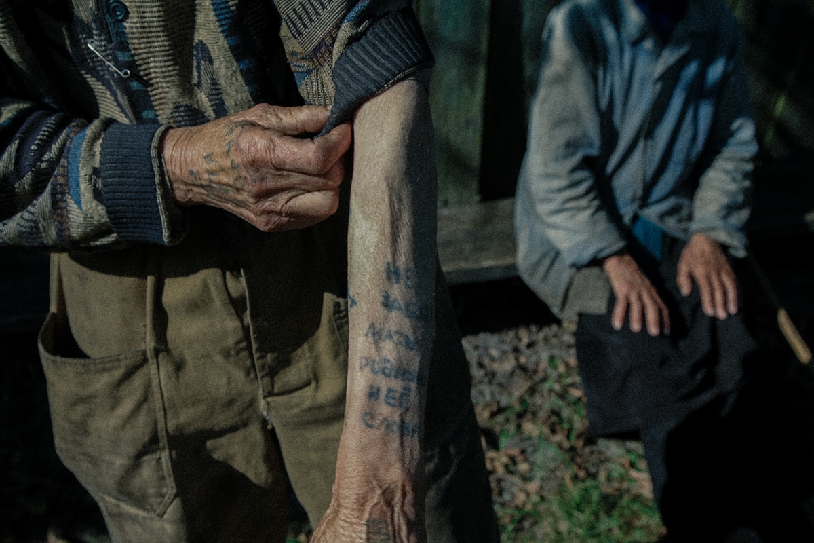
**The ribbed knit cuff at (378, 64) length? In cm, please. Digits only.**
11

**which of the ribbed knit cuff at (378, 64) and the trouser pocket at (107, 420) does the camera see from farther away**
trouser pocket

